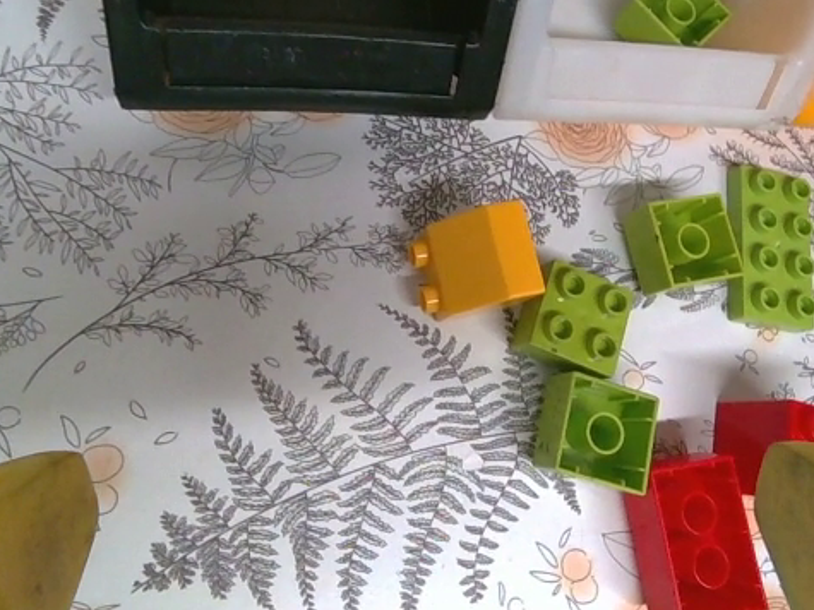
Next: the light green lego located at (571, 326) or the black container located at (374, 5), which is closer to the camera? The light green lego.
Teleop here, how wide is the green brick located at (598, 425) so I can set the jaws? 3.7 cm.
